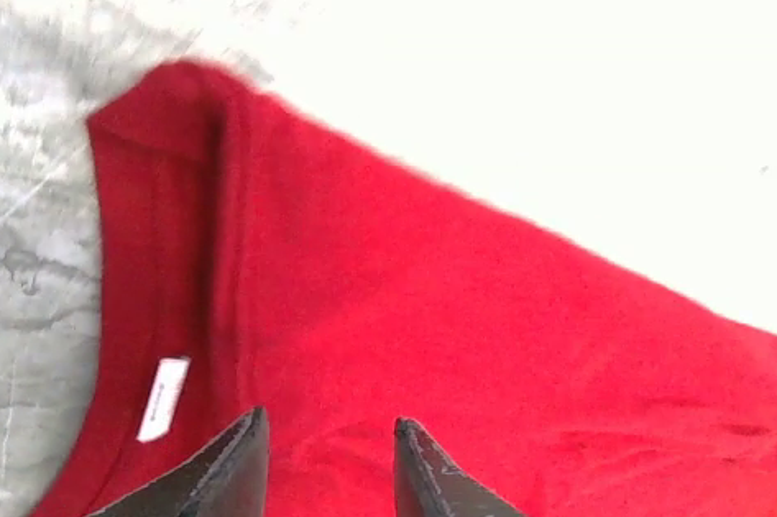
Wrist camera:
Question: Give me the side offset to the small white tag at <170, 378>, measured from the fingertips. (in cm)
Answer: 5.4 cm to the left

Question: Give me the fingertip distance to the red cloth at <342, 292>. (in cm)
Answer: ~9.2 cm

Question: How far ahead along the tool axis is the small white tag at <170, 378> from the TCP in cm?
Answer: ~4.3 cm

